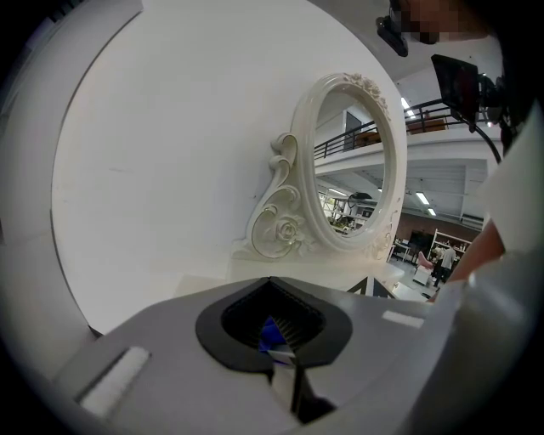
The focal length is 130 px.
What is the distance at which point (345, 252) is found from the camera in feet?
1.302

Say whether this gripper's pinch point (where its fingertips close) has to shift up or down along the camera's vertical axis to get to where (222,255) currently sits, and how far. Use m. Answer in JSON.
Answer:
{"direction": "down", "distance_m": 0.056}

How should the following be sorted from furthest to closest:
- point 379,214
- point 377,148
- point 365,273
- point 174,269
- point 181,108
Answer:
point 377,148
point 379,214
point 365,273
point 174,269
point 181,108

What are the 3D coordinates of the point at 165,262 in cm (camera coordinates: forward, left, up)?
(28.4, 28.0, -13.0)

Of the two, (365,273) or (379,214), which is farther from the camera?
(379,214)

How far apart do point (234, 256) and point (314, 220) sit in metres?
0.225

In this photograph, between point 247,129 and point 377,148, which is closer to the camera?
point 247,129

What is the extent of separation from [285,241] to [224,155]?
0.258 meters

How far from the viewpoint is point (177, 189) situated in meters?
0.269

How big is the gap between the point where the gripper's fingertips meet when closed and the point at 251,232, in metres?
0.191

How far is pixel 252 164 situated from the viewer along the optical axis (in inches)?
12.17

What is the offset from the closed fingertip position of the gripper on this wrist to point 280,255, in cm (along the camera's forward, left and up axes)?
(21.8, -2.6, -5.4)

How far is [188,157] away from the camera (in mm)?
263

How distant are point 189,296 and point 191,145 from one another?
0.319m

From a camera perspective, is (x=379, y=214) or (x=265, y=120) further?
(x=379, y=214)

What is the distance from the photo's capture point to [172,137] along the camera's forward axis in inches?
9.50

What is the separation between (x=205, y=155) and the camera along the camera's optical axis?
27.4 centimetres

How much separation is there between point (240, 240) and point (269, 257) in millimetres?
87

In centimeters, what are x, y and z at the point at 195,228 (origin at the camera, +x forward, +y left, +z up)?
(29.7, 18.1, -3.6)

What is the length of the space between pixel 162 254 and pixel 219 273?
165 mm

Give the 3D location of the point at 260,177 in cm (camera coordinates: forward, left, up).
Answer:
(32.0, 1.9, 9.3)

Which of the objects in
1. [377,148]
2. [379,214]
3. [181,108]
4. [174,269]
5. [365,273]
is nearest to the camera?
[181,108]

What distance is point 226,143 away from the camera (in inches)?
11.08

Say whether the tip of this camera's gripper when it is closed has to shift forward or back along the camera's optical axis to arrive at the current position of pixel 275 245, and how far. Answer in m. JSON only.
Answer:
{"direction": "forward", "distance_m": 0.206}

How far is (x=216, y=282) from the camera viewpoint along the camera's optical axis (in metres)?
0.330

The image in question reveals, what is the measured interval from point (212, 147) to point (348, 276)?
0.516 meters

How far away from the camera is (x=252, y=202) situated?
0.326 meters
